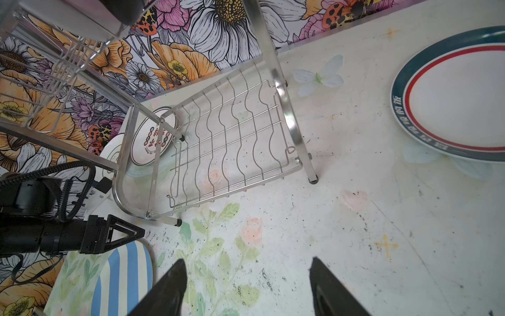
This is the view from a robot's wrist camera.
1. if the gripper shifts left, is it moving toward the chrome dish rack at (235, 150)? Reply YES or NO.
YES.
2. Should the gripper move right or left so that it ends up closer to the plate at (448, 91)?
right
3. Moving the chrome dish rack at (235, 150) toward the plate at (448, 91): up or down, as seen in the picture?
up
